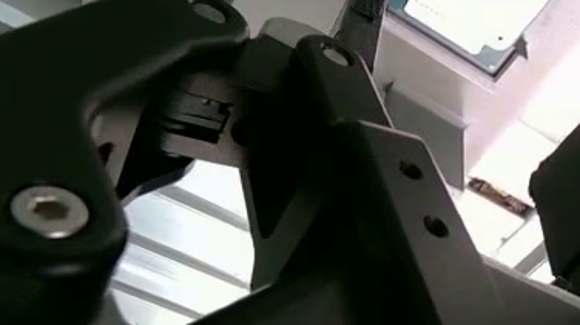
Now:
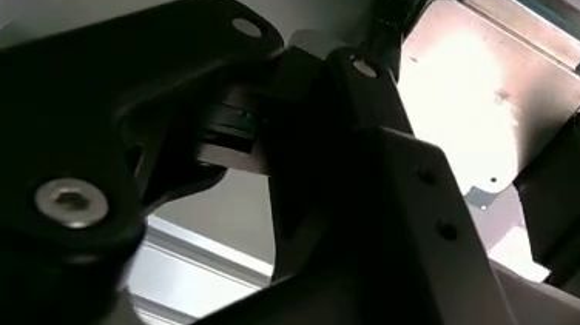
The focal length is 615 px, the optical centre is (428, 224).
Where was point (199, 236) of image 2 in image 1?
hidden
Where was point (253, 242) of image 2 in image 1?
hidden
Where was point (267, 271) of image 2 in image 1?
hidden
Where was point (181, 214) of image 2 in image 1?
hidden
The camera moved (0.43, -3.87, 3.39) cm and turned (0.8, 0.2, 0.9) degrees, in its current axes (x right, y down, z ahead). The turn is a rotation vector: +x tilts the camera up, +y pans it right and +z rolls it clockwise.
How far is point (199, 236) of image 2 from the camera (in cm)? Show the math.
Match in image 1: hidden, so can't triangulate
Depth ≈ 20.5 cm
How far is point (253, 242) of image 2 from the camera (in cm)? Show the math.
Match in image 1: hidden, so can't triangulate
Depth ≈ 20.5 cm
